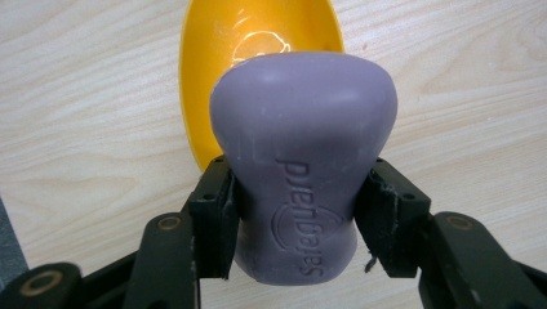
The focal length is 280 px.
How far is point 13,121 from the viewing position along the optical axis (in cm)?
17.0

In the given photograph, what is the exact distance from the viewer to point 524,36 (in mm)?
196

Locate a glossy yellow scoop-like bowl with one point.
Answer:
(258, 39)

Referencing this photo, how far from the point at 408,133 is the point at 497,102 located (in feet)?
0.229

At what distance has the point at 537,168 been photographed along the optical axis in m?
0.203

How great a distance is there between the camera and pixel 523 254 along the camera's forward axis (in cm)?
20.6

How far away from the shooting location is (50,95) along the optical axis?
0.171 meters

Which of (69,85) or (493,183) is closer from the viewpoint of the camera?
(69,85)

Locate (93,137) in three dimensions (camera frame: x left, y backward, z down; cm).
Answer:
(11.2, -17.4, -1.1)

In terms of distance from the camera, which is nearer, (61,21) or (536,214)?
(61,21)

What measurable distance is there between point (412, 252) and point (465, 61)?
7.06 inches

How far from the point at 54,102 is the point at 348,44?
0.191 m

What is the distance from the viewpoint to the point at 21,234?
6.87 inches

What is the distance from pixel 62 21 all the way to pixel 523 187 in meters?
0.330

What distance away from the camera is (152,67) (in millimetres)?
175

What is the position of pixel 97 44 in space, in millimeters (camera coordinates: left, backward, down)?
(108, -171, -68)

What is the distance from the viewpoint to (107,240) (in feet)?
0.587
